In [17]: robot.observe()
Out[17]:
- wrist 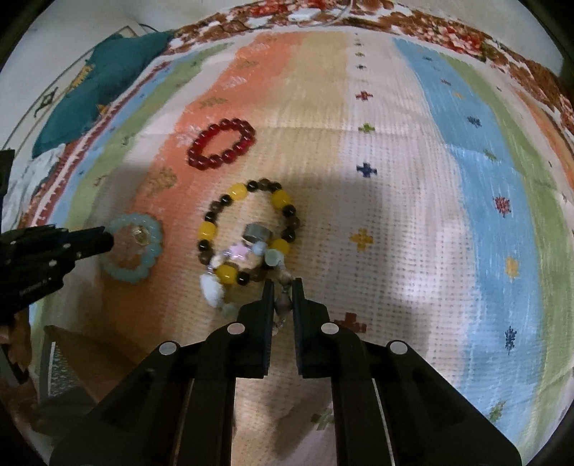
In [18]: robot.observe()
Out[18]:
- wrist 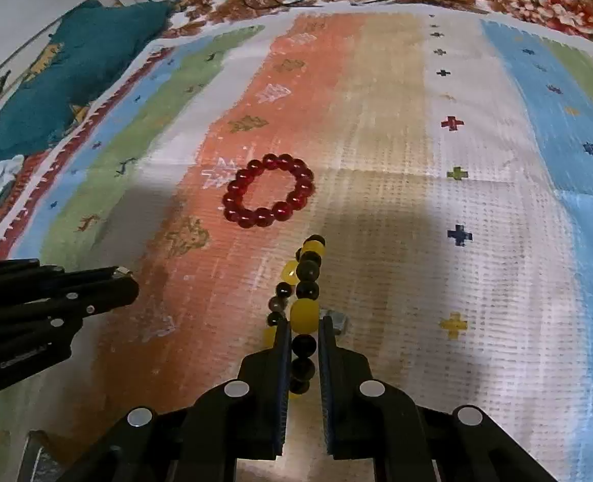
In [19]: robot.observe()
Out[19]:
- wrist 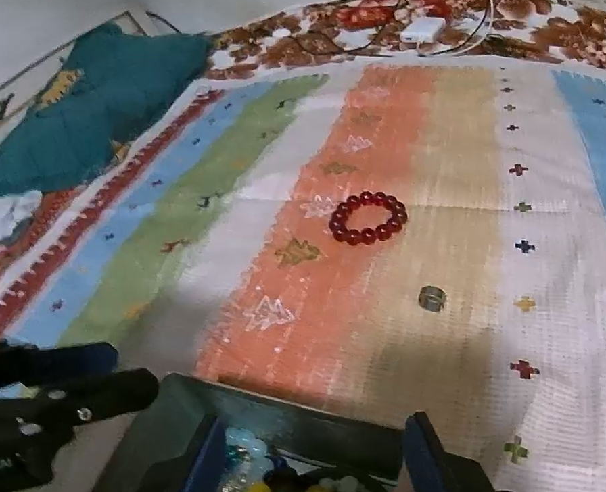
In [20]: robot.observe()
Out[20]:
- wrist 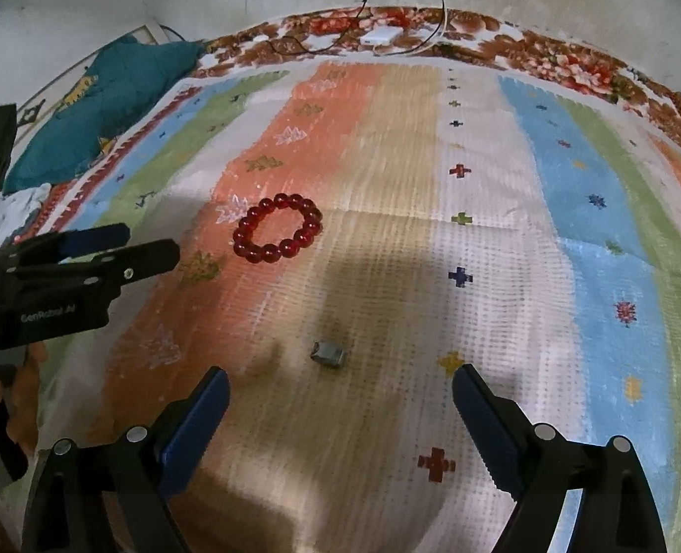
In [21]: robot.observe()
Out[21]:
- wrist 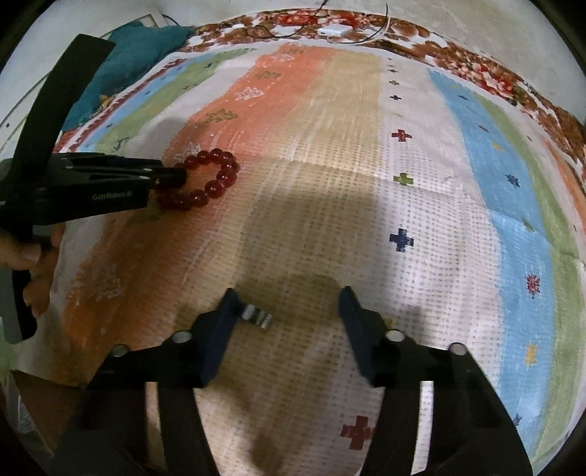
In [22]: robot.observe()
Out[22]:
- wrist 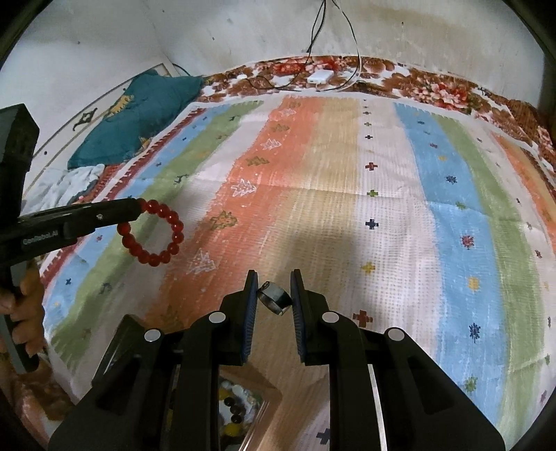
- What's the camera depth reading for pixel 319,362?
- roughly 6.8 centimeters
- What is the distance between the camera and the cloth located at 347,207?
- roughly 26.2 centimeters
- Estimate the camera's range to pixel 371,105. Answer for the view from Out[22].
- roughly 46.4 centimeters
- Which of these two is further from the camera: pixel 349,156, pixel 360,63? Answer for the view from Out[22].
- pixel 360,63
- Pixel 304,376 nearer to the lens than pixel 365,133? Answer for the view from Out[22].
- yes
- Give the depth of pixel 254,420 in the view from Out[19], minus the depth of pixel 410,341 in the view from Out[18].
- 5.6 centimeters
